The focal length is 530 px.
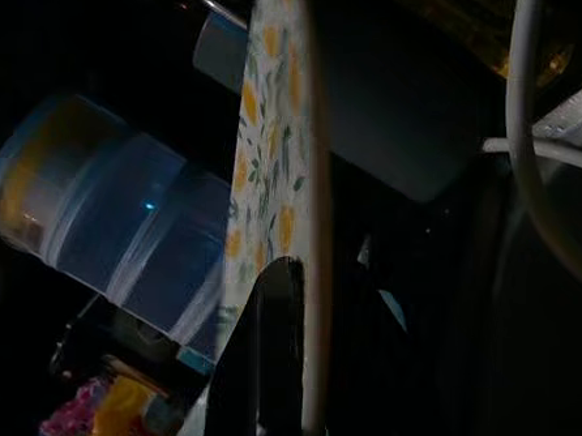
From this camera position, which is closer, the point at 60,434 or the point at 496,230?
the point at 496,230

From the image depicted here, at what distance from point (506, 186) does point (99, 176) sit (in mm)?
475

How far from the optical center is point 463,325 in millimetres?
347

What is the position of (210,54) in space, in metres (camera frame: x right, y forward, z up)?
(-0.067, 0.429, 0.138)

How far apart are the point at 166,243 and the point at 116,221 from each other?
0.226 ft

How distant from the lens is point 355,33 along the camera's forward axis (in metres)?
0.409

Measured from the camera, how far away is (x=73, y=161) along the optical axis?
0.648 meters

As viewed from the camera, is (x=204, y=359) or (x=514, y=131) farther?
(x=204, y=359)

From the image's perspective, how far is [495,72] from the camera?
425 millimetres

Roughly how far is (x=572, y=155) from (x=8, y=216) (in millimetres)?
631

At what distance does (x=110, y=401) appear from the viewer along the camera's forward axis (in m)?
0.708

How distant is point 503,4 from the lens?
37.1 cm

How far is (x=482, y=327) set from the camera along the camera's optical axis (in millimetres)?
347

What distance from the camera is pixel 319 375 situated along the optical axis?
0.071 metres

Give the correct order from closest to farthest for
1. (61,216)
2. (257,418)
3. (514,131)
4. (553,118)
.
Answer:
(257,418) < (514,131) < (553,118) < (61,216)

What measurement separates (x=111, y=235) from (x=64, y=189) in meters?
0.082

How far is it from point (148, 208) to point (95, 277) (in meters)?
0.120

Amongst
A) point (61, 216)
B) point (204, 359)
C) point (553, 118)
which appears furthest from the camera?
point (204, 359)

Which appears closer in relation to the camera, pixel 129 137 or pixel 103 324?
pixel 129 137

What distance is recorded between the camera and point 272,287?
0.280 ft

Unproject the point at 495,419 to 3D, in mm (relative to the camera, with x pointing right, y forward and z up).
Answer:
(119, 317, -118)

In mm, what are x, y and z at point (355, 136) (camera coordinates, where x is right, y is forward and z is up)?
(54, 440, 70)

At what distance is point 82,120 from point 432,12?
1.537 feet
